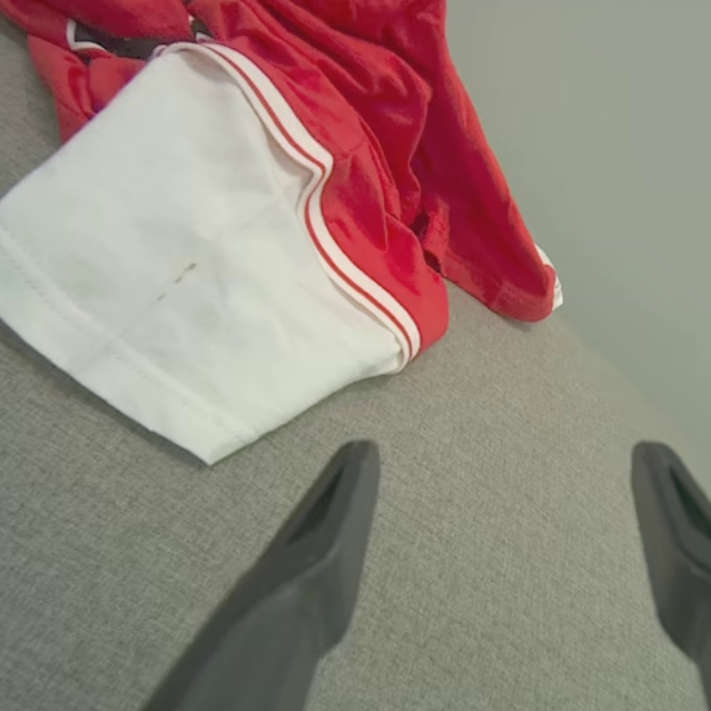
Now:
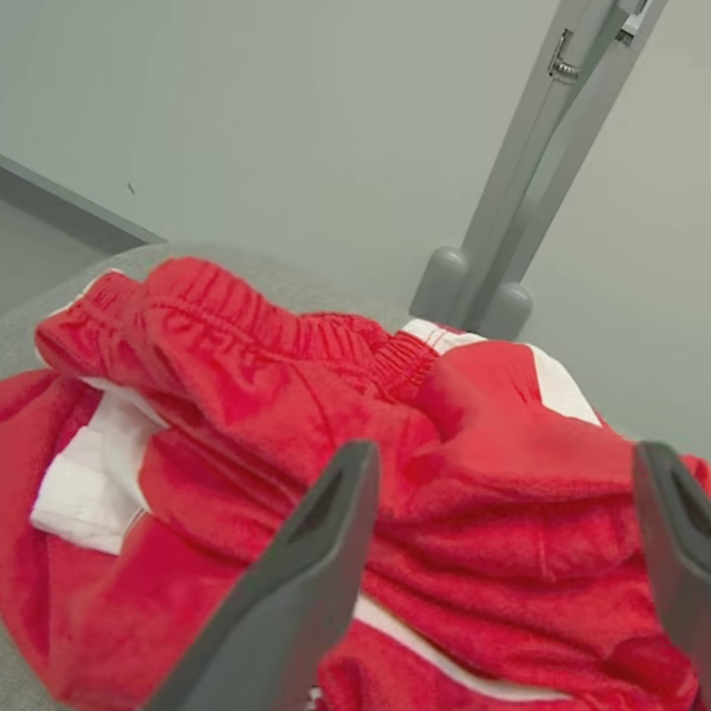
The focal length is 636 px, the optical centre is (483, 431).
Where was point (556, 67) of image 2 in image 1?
out of view
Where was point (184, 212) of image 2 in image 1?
out of view
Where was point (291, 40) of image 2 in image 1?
out of view
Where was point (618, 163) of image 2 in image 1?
hidden
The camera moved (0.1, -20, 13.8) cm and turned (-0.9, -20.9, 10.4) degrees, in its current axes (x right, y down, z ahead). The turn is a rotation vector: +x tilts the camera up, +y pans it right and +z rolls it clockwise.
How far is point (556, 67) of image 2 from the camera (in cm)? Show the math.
Match in image 1: out of view, so can't triangulate
Estimated depth ≈ 43.7 cm
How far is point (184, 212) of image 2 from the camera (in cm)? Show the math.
Match in image 1: out of view, so can't triangulate
Estimated depth ≈ 60.3 cm
